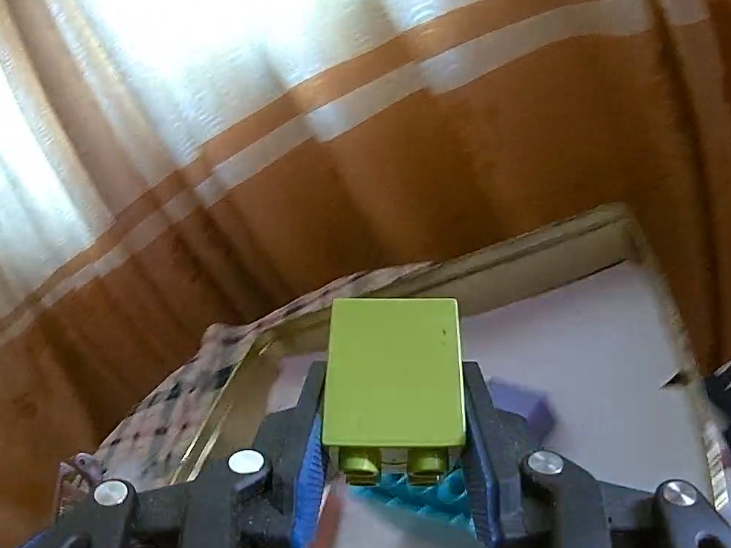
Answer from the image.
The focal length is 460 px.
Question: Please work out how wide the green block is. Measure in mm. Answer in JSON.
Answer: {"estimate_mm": 31}

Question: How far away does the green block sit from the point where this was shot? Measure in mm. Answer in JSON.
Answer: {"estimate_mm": 100}

